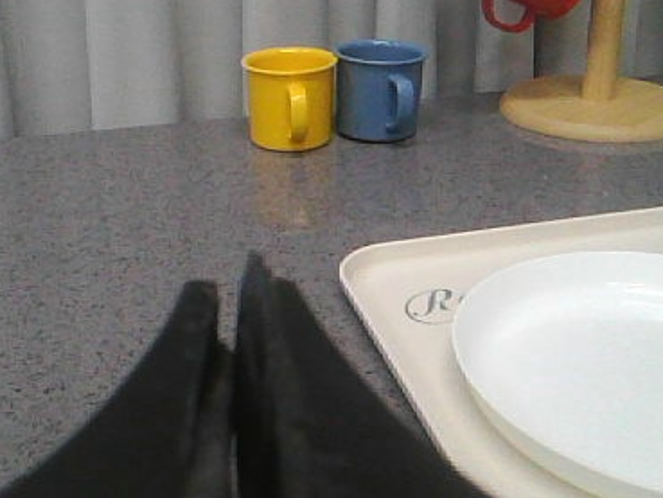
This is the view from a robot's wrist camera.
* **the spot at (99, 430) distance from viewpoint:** 8.0 cm
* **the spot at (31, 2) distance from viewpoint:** 69.6 cm
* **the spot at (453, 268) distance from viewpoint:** 51.3 cm
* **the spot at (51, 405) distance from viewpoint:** 40.2 cm
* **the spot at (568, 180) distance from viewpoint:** 63.6 cm
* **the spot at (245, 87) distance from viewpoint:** 76.9 cm
